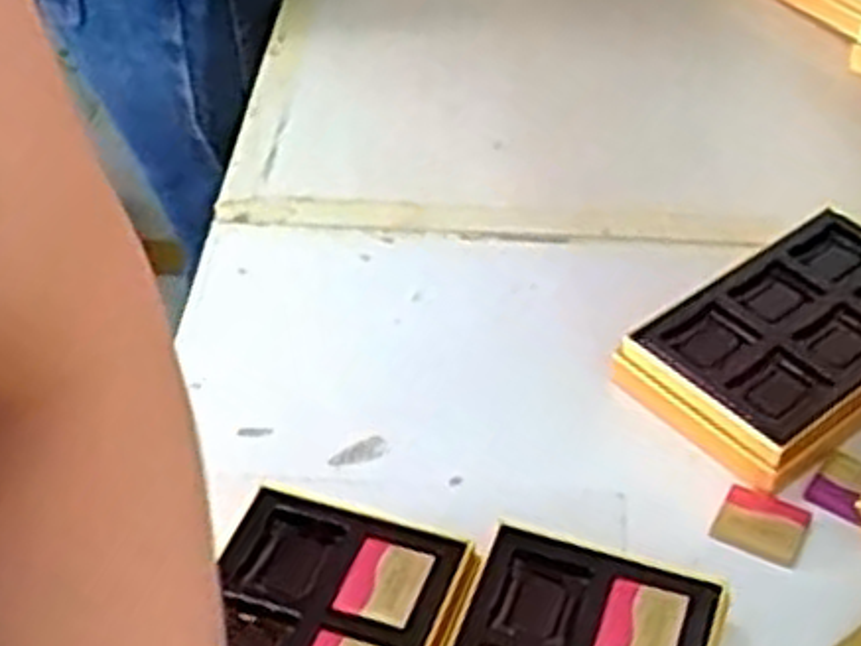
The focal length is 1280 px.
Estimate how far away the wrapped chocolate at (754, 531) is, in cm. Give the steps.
Endpoints: (719, 507), (804, 542)
Physical size ≈ 4.2 cm
Size in pixels = √((804 - 719)² + (542 - 507)²) = 92 px
Depth = focal length × physical size / size in pixels = 1280 × 4.2 / 92 = 58.4 cm
